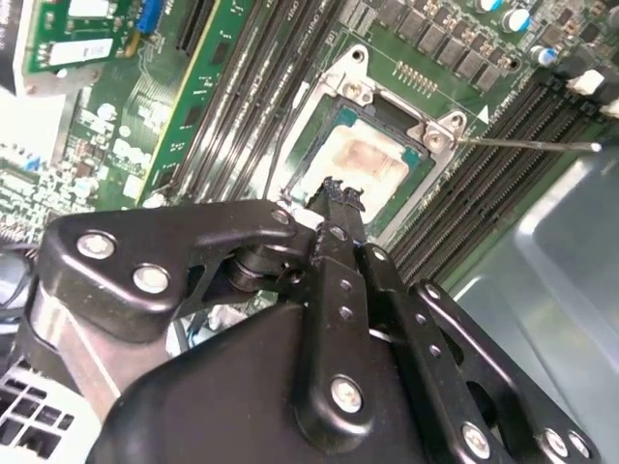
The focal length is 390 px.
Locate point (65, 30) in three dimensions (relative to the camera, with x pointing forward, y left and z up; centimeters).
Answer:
(11.8, 7.5, 6.2)

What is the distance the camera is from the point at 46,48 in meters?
0.115

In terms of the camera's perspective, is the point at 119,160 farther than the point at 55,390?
No

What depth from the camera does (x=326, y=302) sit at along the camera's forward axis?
0.082 metres

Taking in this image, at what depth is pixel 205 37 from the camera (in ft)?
0.457

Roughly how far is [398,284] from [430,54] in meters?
0.110

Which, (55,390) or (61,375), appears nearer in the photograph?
(61,375)

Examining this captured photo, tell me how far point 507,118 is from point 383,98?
0.058m

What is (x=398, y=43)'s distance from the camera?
0.167 m

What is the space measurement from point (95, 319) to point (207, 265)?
0.032 metres

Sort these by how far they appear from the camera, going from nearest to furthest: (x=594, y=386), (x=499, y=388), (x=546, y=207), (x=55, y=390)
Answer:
(x=499, y=388) → (x=594, y=386) → (x=546, y=207) → (x=55, y=390)

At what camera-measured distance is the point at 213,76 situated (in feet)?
0.541

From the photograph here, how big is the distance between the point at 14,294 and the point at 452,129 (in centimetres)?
27.4

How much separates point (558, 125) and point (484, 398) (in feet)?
0.463

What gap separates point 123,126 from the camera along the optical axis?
191 millimetres

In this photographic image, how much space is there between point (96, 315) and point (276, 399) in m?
0.033

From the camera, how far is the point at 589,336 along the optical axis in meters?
0.145

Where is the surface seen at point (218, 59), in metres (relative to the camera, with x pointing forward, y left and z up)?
(0.159, 0.037, 0.071)

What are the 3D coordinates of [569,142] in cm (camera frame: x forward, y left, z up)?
(18.0, -12.4, 4.2)

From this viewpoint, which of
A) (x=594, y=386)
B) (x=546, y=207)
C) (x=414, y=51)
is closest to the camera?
(x=594, y=386)

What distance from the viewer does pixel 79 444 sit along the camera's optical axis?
222 mm

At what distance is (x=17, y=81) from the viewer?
4.59 inches

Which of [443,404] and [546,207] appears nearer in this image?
[443,404]
